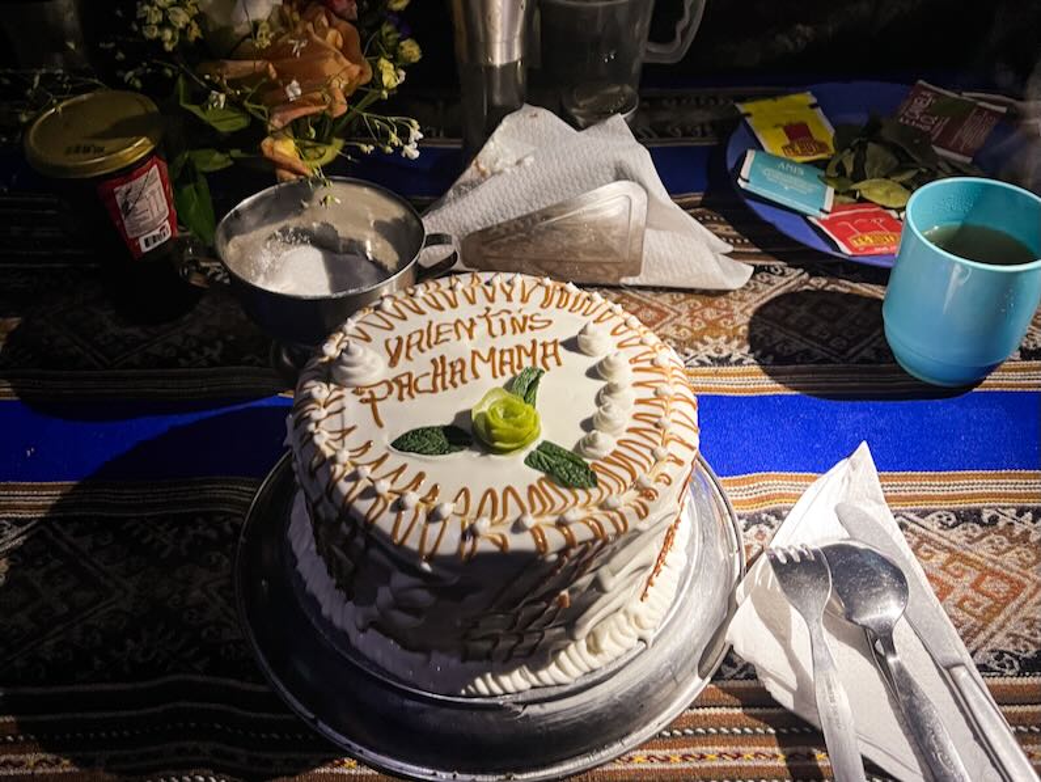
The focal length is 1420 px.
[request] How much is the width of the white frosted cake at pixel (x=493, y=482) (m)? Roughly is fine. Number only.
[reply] 0.21
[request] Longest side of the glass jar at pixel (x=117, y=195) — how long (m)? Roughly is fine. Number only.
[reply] 0.14
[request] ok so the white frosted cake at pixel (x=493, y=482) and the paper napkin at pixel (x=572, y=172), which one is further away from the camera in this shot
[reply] paper napkin
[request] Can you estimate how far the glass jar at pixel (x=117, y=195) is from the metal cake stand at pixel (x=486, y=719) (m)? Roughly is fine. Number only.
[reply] 0.38
